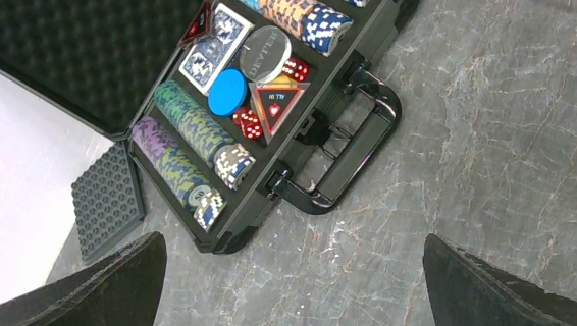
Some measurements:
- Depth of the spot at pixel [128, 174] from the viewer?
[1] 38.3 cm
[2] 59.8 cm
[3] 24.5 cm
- 2
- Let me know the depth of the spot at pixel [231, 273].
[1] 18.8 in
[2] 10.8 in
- 1
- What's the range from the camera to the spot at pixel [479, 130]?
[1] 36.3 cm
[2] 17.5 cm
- 1
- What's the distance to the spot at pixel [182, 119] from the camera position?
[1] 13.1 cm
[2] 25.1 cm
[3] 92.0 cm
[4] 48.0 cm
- 4
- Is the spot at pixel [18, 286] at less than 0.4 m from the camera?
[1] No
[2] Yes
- 1
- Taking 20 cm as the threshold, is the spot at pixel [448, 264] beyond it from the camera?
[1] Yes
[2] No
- 2
